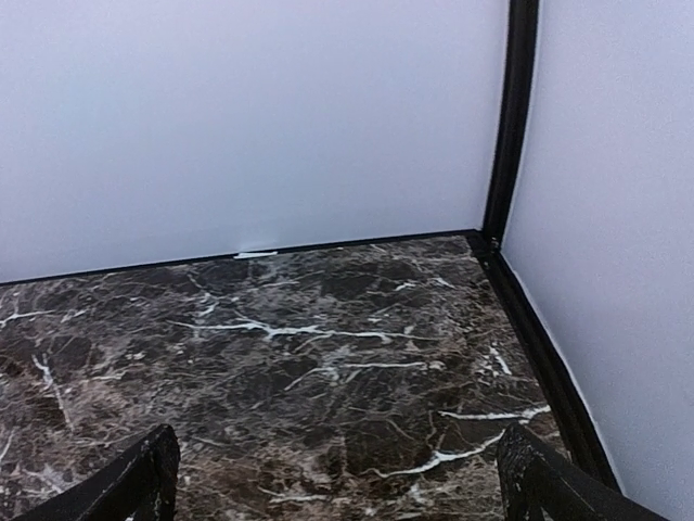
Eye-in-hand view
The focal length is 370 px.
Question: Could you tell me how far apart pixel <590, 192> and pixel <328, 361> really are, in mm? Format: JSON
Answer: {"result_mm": 342}

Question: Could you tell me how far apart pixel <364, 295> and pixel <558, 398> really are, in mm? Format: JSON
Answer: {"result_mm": 262}

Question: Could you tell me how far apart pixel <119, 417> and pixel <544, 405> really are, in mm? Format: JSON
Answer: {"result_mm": 449}

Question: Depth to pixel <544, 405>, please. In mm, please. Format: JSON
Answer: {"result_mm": 318}

